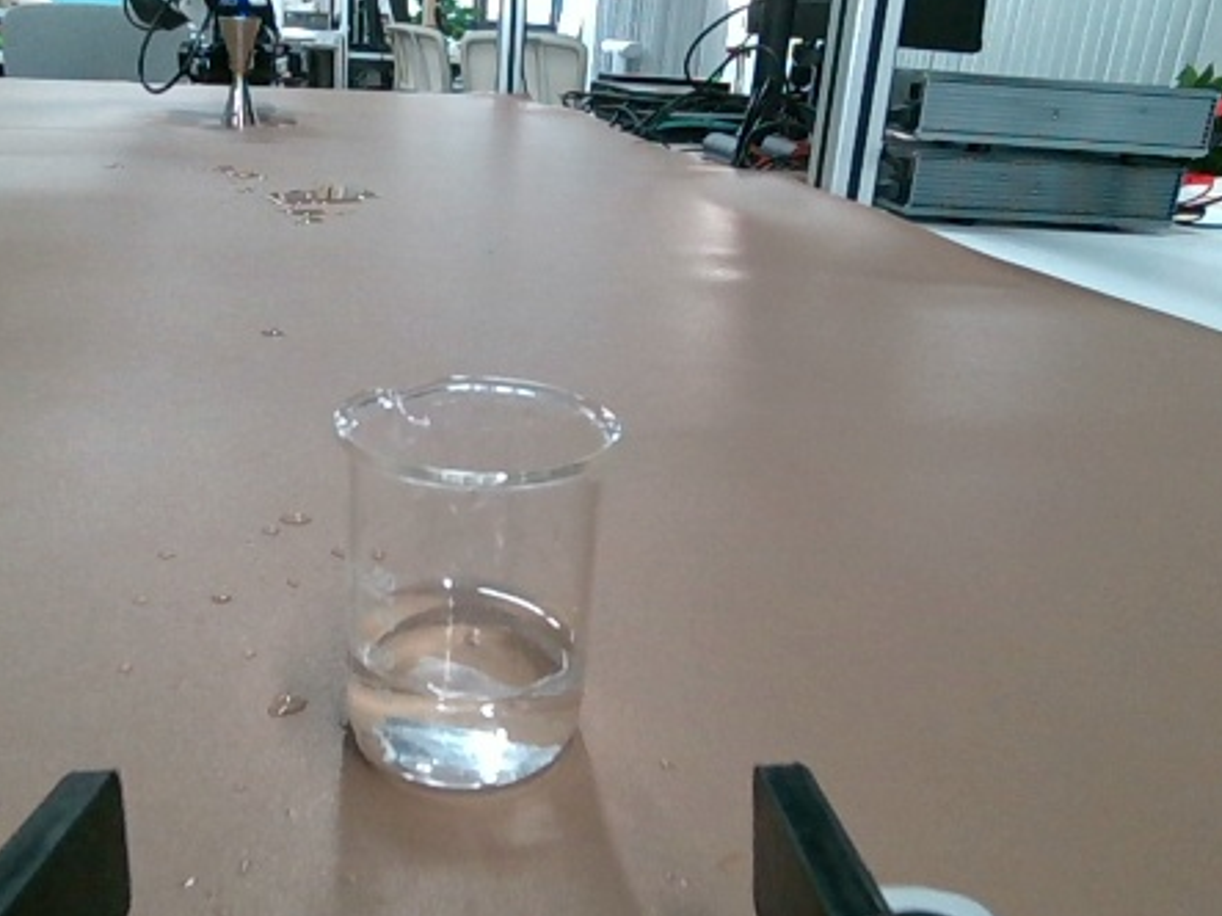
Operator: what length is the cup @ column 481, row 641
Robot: 7.8 cm.
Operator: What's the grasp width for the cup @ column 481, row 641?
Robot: 4.4 cm.
